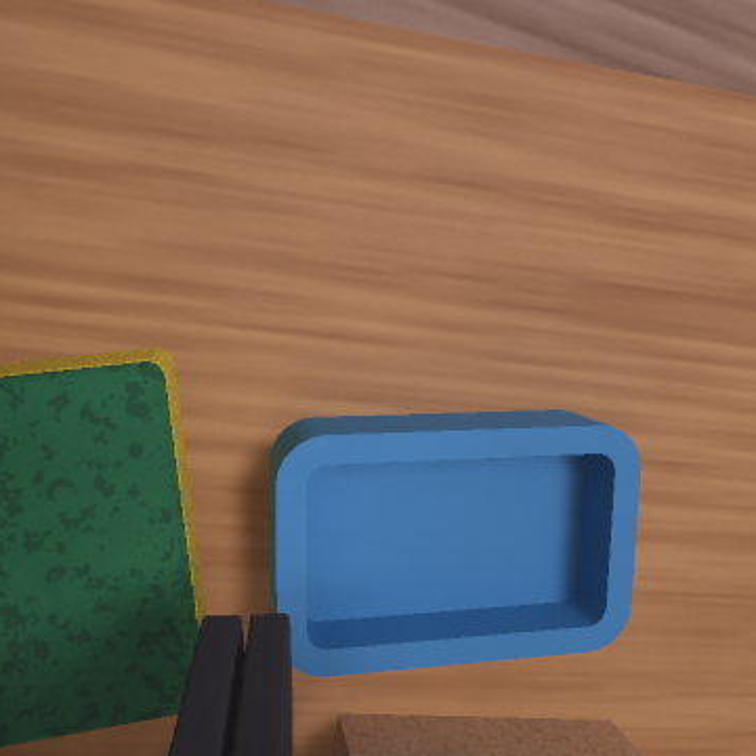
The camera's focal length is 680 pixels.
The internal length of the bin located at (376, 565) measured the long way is 74 mm.
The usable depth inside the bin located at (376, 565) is 13 mm.
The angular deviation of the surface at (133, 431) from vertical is 90°.
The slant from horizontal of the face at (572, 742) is 90°.
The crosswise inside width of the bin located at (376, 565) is 43 mm.
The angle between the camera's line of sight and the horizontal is 74°.
